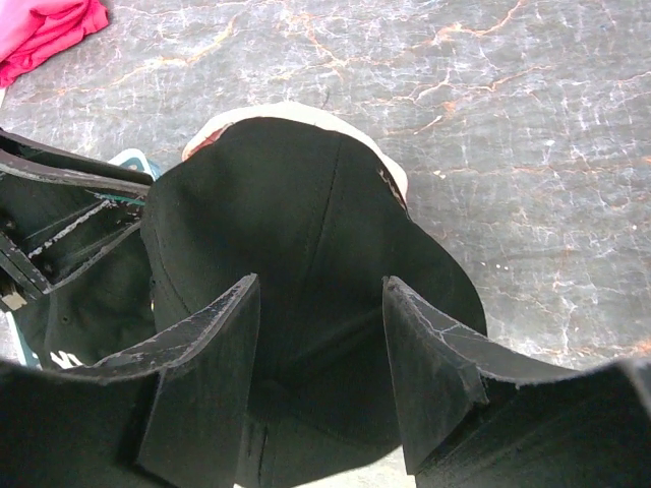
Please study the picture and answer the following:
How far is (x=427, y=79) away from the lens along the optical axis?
1.393 feet

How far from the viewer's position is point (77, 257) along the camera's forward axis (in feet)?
0.698

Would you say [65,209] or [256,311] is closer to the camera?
[256,311]

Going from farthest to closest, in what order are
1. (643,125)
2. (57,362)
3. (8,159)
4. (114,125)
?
(114,125) → (643,125) → (57,362) → (8,159)

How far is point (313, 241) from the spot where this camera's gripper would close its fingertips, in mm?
38

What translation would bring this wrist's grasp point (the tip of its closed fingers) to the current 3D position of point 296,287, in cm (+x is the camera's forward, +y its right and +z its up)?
(2.6, -1.1, -0.2)

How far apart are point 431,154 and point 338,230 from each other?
26.3 cm

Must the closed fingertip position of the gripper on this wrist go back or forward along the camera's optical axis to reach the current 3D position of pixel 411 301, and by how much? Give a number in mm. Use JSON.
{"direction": "back", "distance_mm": 35}

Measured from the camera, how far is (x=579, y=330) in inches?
13.88

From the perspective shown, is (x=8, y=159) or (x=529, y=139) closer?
(x=8, y=159)

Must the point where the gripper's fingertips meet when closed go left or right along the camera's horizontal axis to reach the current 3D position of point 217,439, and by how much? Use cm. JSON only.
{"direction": "left", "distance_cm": 2.2}

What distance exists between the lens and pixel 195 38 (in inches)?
20.07

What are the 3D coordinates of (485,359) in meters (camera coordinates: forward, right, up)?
(0.076, 0.031, -0.022)

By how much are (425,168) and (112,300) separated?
12.69 inches

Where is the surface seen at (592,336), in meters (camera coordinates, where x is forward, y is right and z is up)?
(0.349, 0.238, -0.081)

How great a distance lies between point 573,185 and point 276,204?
0.320 metres

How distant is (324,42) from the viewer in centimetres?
46.2

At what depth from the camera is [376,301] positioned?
0.595 ft

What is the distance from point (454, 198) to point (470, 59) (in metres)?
0.153

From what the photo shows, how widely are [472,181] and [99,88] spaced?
1.639ft

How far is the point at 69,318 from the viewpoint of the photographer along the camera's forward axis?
12.69 inches

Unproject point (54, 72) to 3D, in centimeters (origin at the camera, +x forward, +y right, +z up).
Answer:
(56.2, -38.8, 24.7)

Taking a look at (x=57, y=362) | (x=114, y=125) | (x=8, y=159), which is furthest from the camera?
(x=114, y=125)

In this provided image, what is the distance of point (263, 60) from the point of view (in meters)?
0.479

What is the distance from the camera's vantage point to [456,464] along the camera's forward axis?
7.3cm

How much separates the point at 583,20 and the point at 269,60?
337 mm

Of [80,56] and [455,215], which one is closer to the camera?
[455,215]
